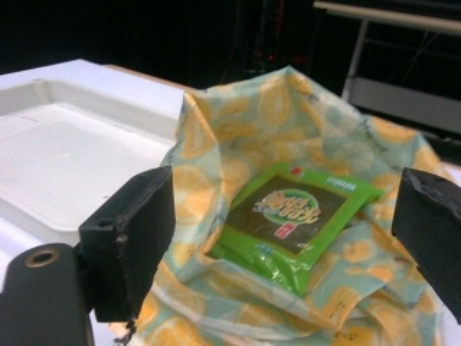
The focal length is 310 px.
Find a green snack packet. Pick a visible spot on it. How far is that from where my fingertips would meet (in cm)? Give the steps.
Where the fingertips would meet: pixel (277, 191), depth ≈ 11.2 cm
Green snack packet: pixel (294, 206), depth ≈ 28.7 cm
Ahead = object depth - fingertip depth = 28.7 - 11.2 = 17.5 cm
Right of the fingertips ≈ 2.9 cm
Down from the fingertips ≈ 2.5 cm
Total distance = √(ahead² + right² + down²) = √(17.5² + 2.9² + 2.5²) = 17.9 cm
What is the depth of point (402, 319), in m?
0.19
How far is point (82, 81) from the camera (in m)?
0.57
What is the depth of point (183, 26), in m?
1.75
